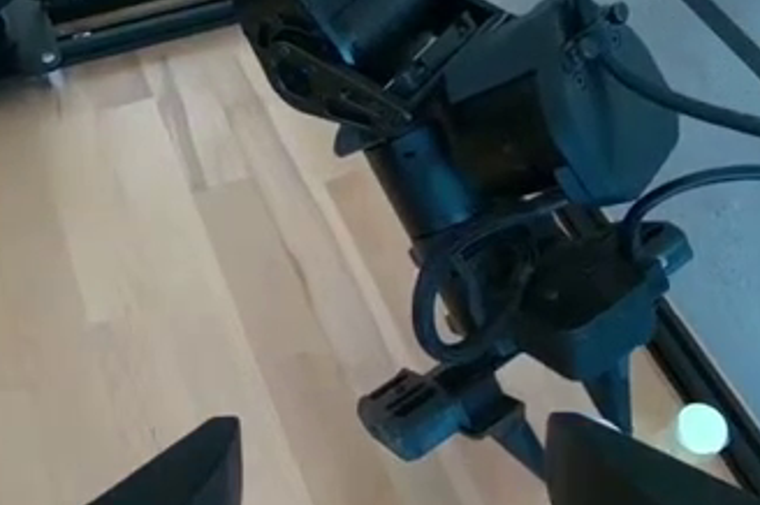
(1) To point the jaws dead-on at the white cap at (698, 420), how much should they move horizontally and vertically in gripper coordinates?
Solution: 18.7 centimetres right; 13.8 centimetres down
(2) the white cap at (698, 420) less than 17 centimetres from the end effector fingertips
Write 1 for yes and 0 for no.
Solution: 0
